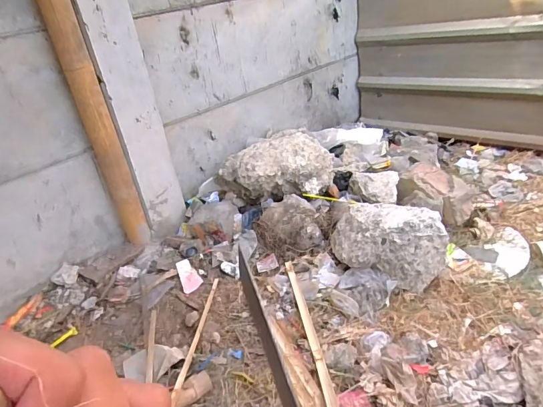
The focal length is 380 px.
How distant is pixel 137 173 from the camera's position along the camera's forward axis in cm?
142.2

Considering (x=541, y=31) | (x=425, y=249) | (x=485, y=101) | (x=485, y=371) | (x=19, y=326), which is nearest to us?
(x=485, y=371)

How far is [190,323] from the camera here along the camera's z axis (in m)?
1.17

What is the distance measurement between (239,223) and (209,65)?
0.66m

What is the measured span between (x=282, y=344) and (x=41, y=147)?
3.210 ft

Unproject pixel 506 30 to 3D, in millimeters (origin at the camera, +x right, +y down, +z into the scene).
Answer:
(961, -708, 1557)

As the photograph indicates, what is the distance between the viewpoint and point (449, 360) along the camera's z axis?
38.29 inches

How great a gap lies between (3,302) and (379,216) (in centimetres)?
128.0

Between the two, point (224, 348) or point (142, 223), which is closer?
point (224, 348)

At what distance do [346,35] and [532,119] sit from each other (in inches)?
37.63

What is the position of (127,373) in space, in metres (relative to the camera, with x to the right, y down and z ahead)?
(-0.375, 0.443, 0.990)

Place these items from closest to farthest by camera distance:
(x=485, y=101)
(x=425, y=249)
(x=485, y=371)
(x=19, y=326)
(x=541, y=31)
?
(x=485, y=371) < (x=425, y=249) < (x=19, y=326) < (x=541, y=31) < (x=485, y=101)

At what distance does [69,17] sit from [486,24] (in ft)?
5.21

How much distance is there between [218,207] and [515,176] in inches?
49.31

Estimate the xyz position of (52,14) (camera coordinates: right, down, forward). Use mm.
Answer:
(-616, -532, 1073)

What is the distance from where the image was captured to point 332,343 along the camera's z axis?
3.410 feet

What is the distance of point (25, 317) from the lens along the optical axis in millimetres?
1260

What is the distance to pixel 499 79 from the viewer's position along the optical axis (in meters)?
1.65

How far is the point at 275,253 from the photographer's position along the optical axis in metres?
1.37

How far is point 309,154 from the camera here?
1491 millimetres

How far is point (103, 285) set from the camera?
4.331 feet

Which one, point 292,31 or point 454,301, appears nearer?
point 454,301

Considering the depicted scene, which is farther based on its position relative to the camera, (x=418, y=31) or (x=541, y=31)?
(x=418, y=31)
